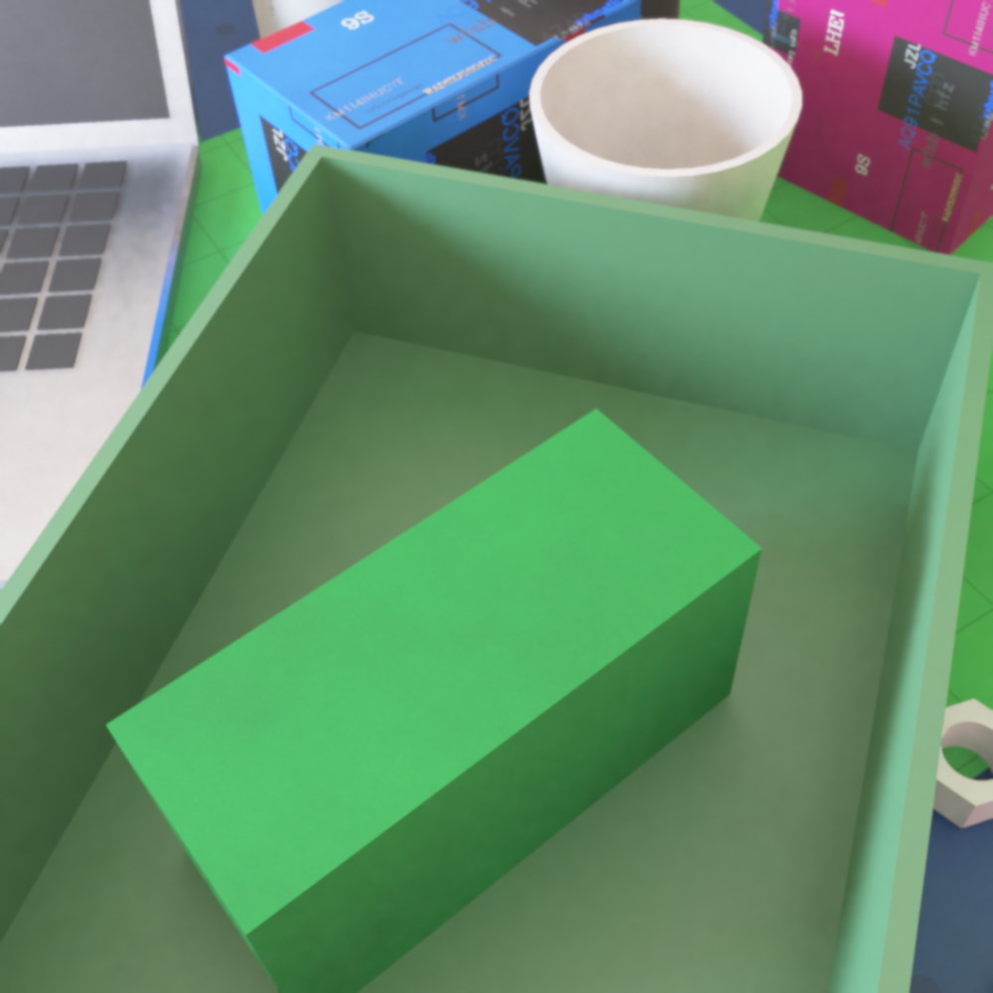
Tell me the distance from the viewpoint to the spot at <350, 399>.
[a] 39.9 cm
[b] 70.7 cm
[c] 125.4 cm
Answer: [a]
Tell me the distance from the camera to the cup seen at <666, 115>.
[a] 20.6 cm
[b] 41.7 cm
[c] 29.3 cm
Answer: [b]
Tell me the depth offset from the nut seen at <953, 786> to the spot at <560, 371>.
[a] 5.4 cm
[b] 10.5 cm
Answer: [b]
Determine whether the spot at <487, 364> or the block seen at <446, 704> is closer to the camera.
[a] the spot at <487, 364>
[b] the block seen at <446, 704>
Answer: [b]
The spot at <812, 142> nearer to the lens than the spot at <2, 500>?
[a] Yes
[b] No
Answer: [b]
